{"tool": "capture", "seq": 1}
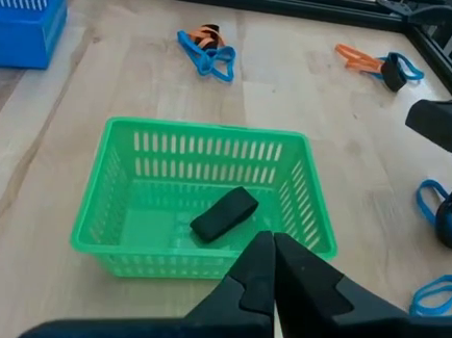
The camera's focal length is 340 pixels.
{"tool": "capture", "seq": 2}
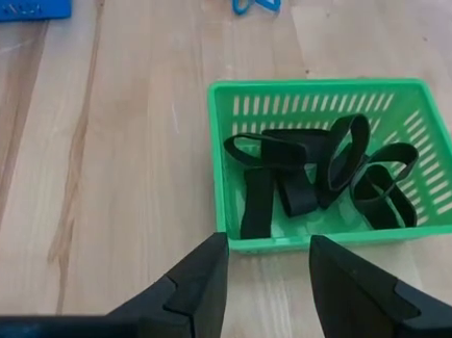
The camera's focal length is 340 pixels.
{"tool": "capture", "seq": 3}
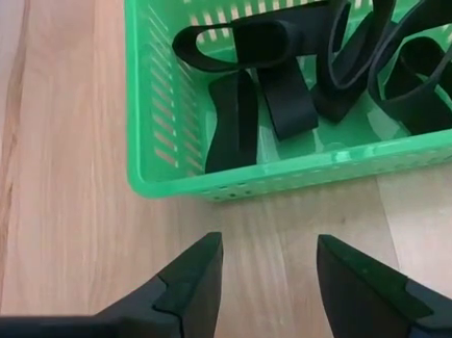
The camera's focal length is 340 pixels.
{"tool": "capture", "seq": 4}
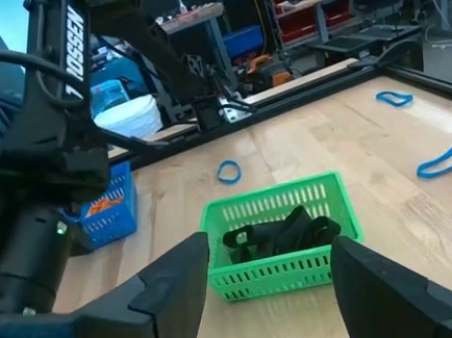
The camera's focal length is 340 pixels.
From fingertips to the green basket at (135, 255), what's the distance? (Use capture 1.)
About 10.1 cm
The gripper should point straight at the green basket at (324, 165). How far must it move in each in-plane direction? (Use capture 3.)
Right by 1.4 cm, up by 2.7 cm
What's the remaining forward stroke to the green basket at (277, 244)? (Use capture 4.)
About 18.9 cm
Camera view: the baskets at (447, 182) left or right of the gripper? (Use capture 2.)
Right
